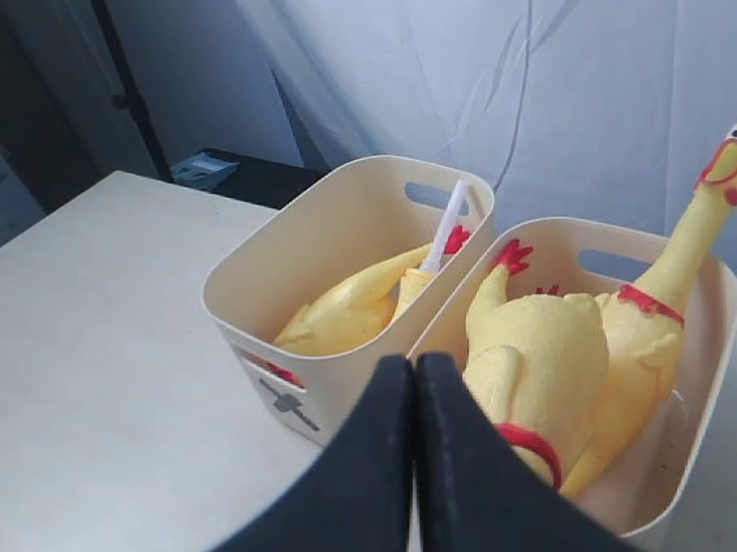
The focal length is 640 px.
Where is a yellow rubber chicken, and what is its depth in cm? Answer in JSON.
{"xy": [537, 366], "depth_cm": 35.9}
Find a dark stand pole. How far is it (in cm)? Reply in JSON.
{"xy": [134, 103], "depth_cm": 104.6}
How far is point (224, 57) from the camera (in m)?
1.196
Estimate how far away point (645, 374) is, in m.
0.437
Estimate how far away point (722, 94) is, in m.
0.591
